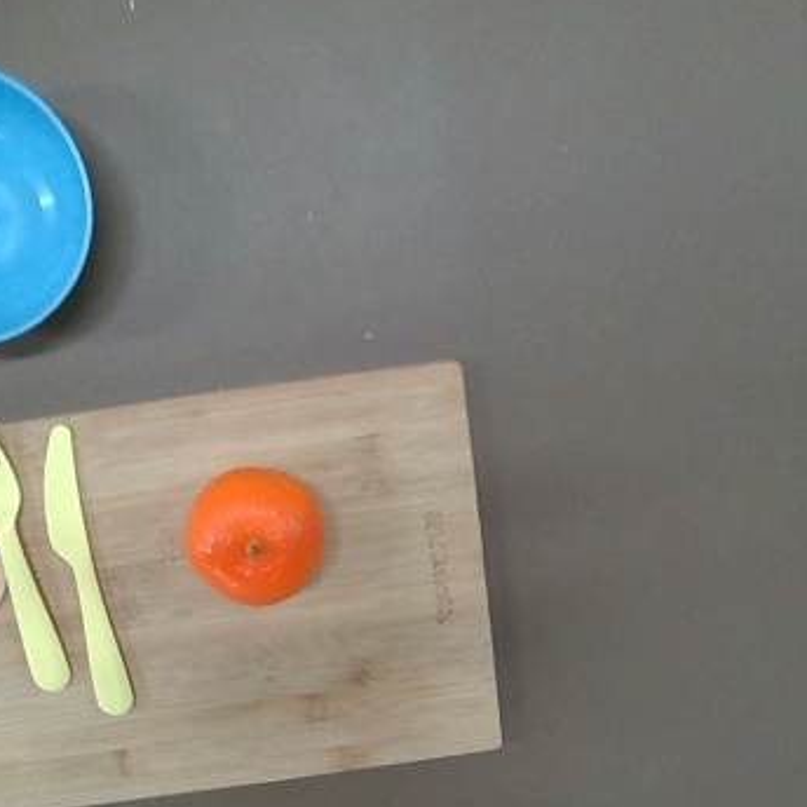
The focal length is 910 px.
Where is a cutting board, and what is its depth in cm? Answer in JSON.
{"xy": [207, 580], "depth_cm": 48.2}
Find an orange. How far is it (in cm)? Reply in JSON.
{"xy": [254, 533], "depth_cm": 47.0}
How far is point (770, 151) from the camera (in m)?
0.500
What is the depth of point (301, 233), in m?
0.504
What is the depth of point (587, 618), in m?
0.554
